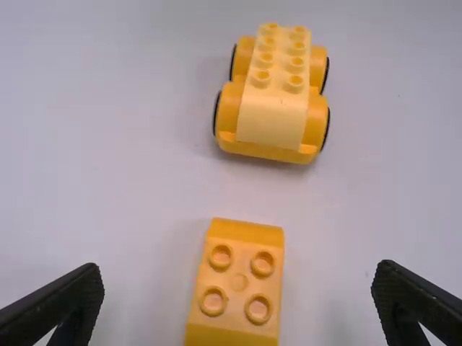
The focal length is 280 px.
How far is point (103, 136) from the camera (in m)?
0.17
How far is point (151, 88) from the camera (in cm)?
19.1
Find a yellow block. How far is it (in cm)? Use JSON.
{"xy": [236, 298], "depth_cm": 9.9}
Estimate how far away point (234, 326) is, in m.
0.10
